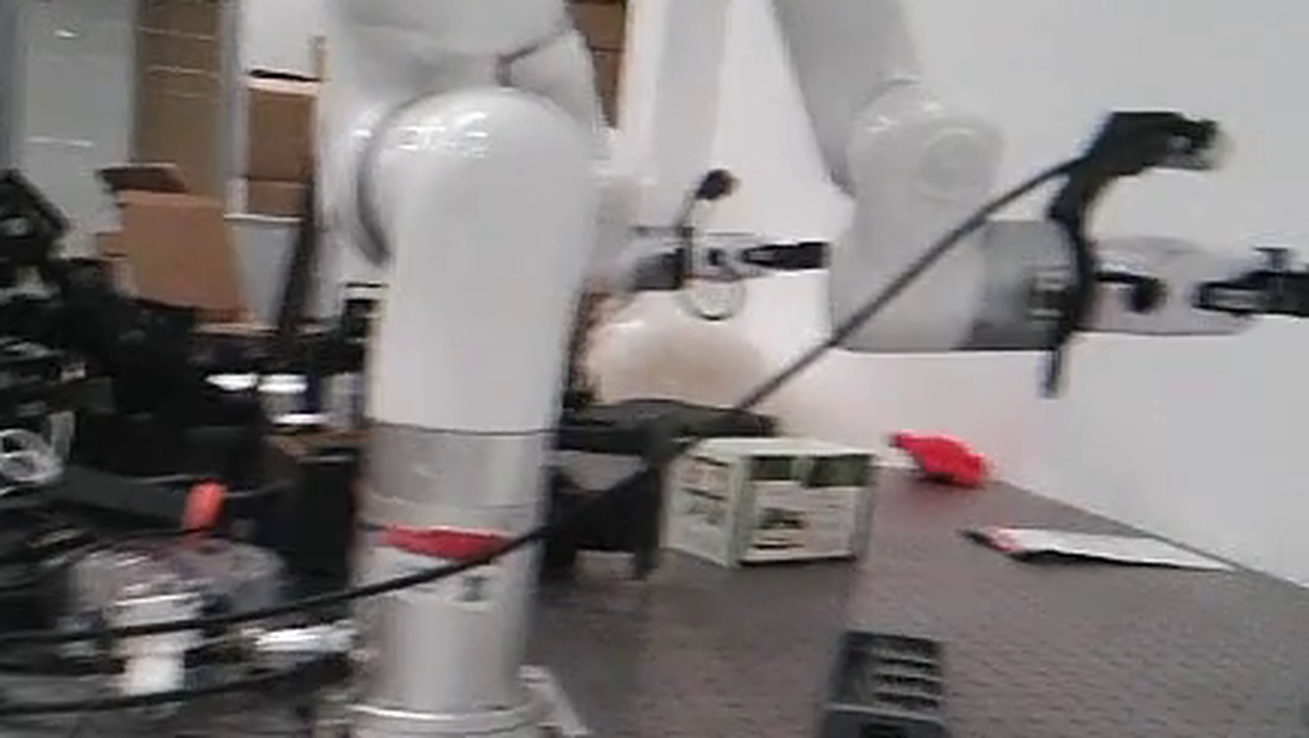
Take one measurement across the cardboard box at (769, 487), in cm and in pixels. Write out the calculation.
Real span ~ 10.2 cm
Edges: (769, 440), (769, 561)
Span in pixels = 561 - 440 = 121 px
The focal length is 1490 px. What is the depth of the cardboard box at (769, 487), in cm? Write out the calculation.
Depth = focal length * real span / span in pixels = 1490 * 10.2 / 121 = 125.6 cm
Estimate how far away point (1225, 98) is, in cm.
146.0
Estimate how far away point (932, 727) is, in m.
0.77
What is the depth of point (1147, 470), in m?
1.59
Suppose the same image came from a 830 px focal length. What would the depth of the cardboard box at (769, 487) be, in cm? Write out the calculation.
Depth = focal length * real span / span in pixels = 830 * 10.2 / 121 = 70.0 cm
